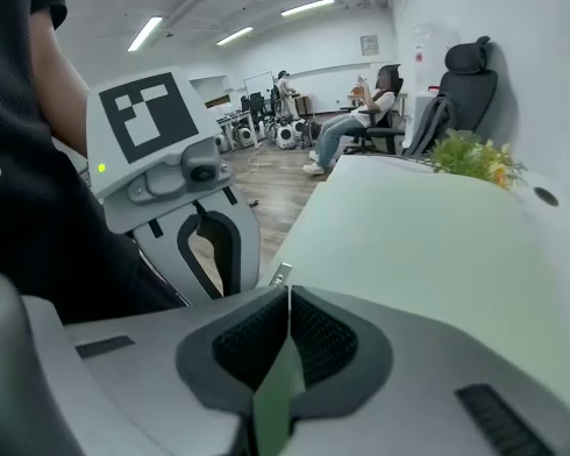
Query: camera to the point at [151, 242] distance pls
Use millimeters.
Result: Looks like 111 millimeters.
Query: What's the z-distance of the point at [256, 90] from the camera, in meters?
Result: About 4.485 meters from the camera.
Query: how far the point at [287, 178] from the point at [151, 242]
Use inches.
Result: It comes to 77.4 inches.
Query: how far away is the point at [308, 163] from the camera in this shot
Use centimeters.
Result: That's 217.2 centimeters.
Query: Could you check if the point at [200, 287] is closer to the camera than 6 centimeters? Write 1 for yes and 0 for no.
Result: 0
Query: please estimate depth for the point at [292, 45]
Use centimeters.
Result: That's 326.3 centimeters.
